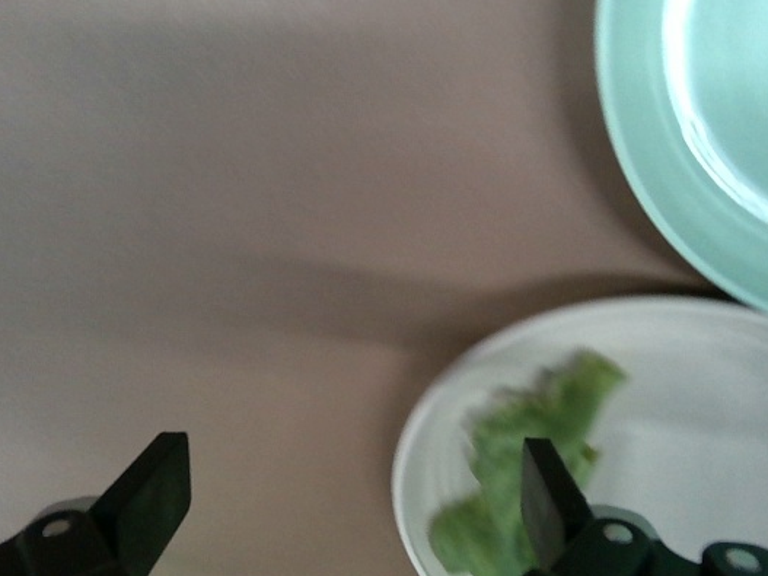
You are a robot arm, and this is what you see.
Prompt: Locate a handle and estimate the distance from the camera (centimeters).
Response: no handle in view

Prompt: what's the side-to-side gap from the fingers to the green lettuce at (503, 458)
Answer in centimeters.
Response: right: 5.3

